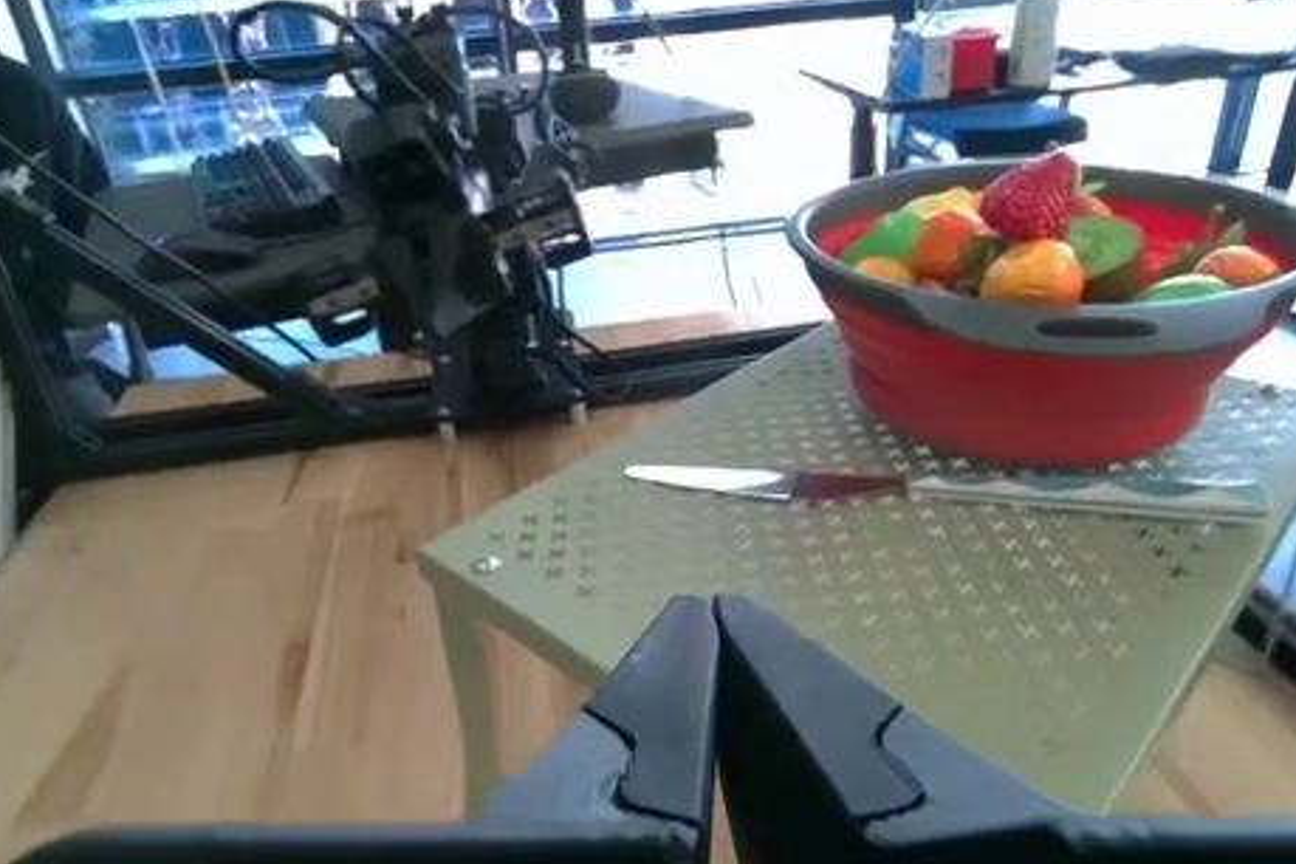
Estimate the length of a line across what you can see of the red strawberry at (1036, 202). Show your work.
Actual size ~ 3.1 cm
Edges: (993, 224), (1076, 183)
Apparent size = sqrt((1076 - 993)**2 + (224 - 183)**2) = 93 px
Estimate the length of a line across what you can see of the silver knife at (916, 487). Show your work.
Actual size ~ 22.8 cm
Edges: (625, 475), (1268, 502)
Apparent size = sqrt((1268 - 625)**2 + (502 - 475)**2) = 644 px
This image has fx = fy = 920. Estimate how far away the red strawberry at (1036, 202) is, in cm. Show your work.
Distance from the camera = focal length * actual size / apparent size = 920 * 3.1 / 93 = 30.7 cm
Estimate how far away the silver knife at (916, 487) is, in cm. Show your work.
Distance from the camera = focal length * actual size / apparent size = 920 * 22.8 / 644 = 32.6 cm
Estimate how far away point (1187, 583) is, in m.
0.29
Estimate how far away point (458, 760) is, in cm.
44.8
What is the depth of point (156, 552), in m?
0.63
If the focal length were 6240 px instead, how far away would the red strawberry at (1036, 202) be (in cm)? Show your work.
Distance from the camera = focal length * actual size / apparent size = 6240 * 3.1 / 93 = 208.0 cm
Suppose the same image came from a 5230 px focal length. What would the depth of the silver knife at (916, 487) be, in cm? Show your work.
Distance from the camera = focal length * actual size / apparent size = 5230 * 22.8 / 644 = 185.2 cm
